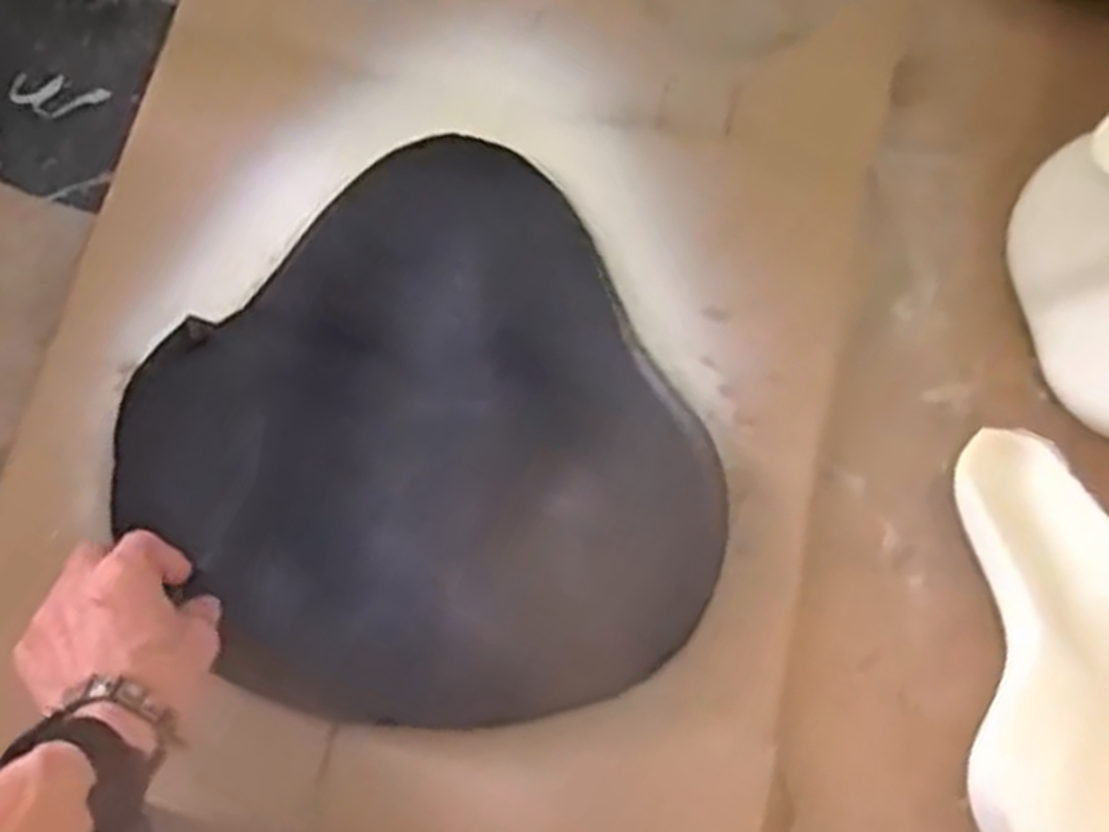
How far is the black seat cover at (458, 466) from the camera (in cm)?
71.1
